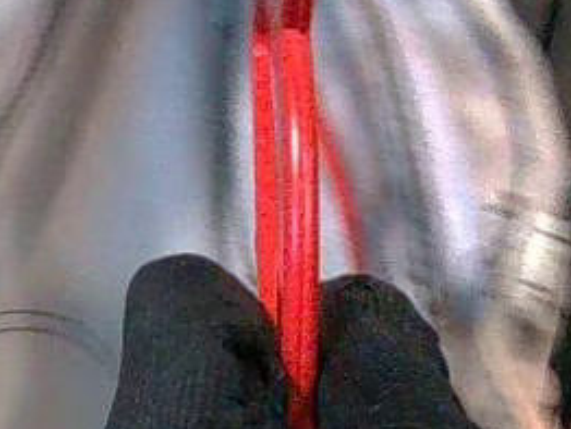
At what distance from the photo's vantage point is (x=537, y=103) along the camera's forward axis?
110mm

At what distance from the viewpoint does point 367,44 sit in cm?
11.7

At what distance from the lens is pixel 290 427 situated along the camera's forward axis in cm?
7.5

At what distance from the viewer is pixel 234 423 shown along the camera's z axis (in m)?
0.07

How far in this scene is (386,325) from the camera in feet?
0.27

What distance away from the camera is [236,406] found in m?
0.07

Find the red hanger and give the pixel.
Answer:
[286,79]

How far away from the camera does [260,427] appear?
0.07m

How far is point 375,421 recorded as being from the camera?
0.07 m
